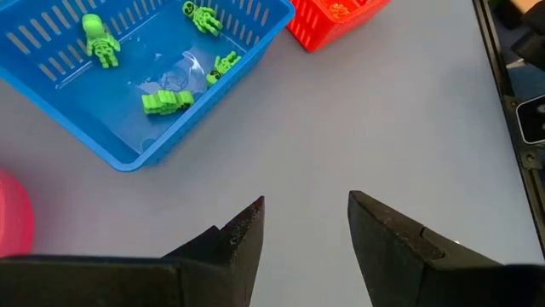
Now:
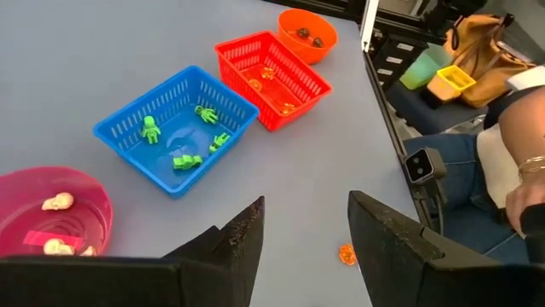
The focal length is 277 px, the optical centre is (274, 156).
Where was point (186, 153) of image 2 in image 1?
[166, 85]
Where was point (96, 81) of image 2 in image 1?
out of view
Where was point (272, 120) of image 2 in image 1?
[314, 31]
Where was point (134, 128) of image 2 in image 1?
[65, 37]
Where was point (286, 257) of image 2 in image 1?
[327, 262]
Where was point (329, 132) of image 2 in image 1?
[399, 56]
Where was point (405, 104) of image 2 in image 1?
hidden
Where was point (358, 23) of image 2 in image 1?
out of view
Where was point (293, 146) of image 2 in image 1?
[343, 77]
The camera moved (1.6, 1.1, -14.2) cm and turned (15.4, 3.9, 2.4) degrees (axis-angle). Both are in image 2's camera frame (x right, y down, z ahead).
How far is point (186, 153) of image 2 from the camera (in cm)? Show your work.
Match in image 1: (166, 85)
Lens distortion: small
With the camera's turn undone = (166, 85) rotated by (-15.4, -3.9, -2.4) degrees = (146, 165)
Shift in x = 146 - 186 = -40 px
Pixels from centre = 146 - 274 = -128 px
Depth = (focal length · move right - pixels from centre · move ahead) / shift = (277 · 1.6 - (-128) · (-14.2)) / (-40) = (443.2 - 1817.6) / (-40) = -1374.4 / (-40) = 34.4 cm
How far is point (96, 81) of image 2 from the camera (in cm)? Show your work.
Match in image 1: out of view, so can't triangulate
Depth ≈ 37.3 cm
